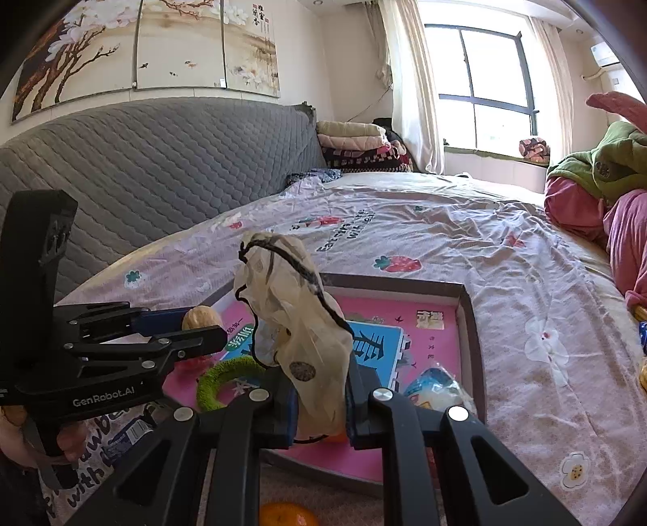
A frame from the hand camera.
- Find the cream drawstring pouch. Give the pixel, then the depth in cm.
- column 299, row 323, 8 cm
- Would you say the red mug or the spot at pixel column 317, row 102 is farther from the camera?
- The camera can't see the red mug from here.
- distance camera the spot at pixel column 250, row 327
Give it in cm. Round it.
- Its depth is about 28 cm.
